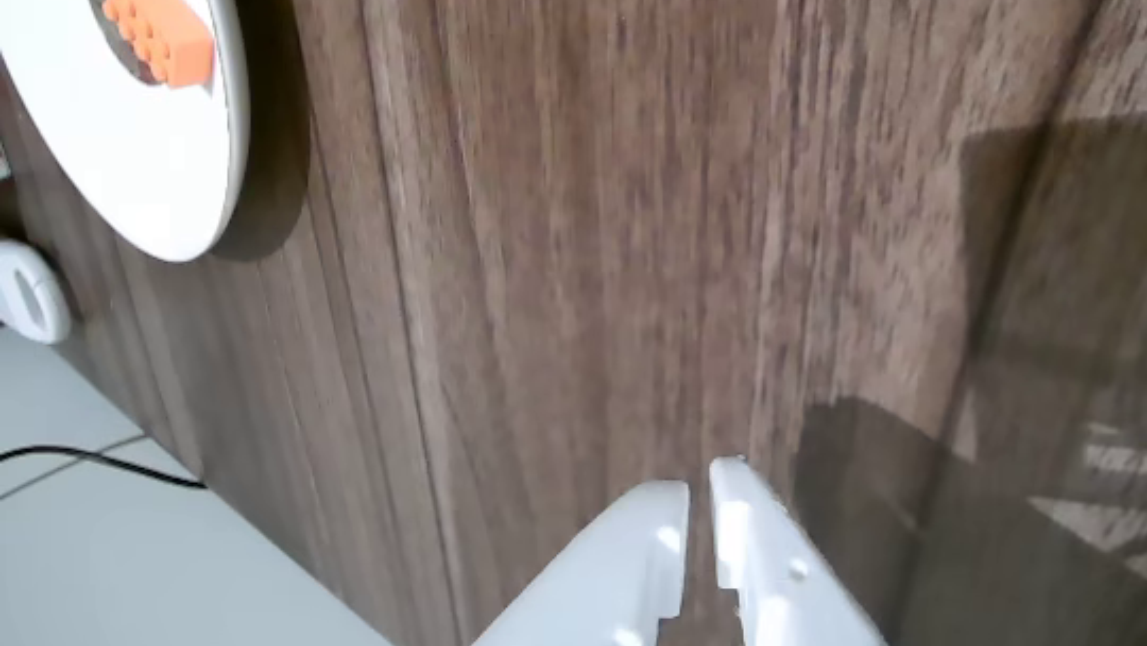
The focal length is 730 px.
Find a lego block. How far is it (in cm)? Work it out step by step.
Position in the image: (173, 41)
Endpoints: (132, 43), (184, 2)
Apparent size = √((184 - 132)² + (43 - 2)²) = 66 px
Real size ≈ 1.9 cm
Depth = focal length × real size / apparent size = 730 × 1.9 / 66 = 21.0 cm
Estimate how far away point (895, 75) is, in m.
0.108
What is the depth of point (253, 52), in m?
0.214
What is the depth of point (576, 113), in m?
0.148
